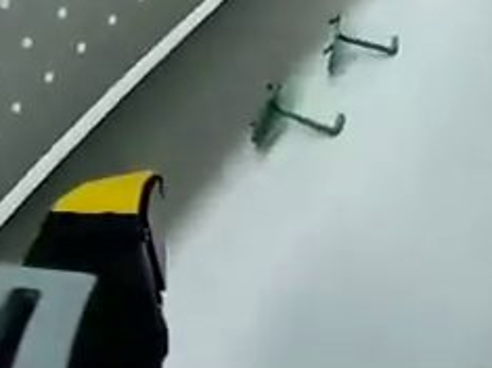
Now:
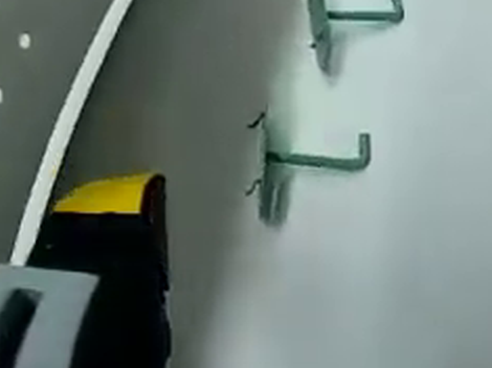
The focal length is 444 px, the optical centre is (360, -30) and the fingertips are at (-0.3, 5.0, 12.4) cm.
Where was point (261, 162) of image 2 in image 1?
[266, 109]
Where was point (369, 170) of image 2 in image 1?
[341, 136]
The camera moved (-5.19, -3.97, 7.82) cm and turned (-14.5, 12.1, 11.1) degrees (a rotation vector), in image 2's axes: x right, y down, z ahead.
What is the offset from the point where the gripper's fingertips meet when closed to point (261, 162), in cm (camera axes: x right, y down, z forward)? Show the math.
In image 1: (266, 109)
Lens distortion: large, but it mostly cancels out here
Corrected for the turn = (266, 109) rotated by (14.5, -12.1, -11.1) degrees = (189, 22)
Parallax in y = 22 - 162 = -140 px
Pixels from centre = 22 - (-30) = 52 px
Depth = (focal length · move down - pixels from centre · move ahead) / parallax = (444 · (-3.97) - 52 · 7.82) / (-140) = (-1762.68 - 406.64) / (-140) = -2169.32 / (-140) = 15.5 cm
Right of the camera ≈ -3.8 cm
Down from the camera ≈ 7.3 cm
Offset = (right, down, depth) - fingertips = (-3.8, 7.3, 15.5) - (-0.3, 5.0, 12.4) = (-3.5, 2.3, 3.1) cm
Between the fingers? no
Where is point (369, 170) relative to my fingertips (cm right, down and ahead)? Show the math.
In image 1: (341, 136)
Lens distortion: large, but it mostly cancels out here
Corrected for the turn = (341, 136) rotated by (14.5, -12.1, -11.1) degrees = (270, 29)
Parallax in y = 29 - 170 = -141 px
Pixels from centre = 29 - (-30) = 59 px
Depth = (focal length · move down - pixels from centre · move ahead) / parallax = (444 · (-3.97) - 59 · 7.82) / (-141) = (-1762.68 - 461.38) / (-141) = -2224.06 / (-141) = 15.8 cm
Right of the camera ≈ 0.3 cm
Down from the camera ≈ 7.6 cm
Offset = (right, down, depth) - fingertips = (0.3, 7.6, 15.8) - (-0.3, 5.0, 12.4) = (0.6, 2.6, 3.4) cm
Between the fingers? no
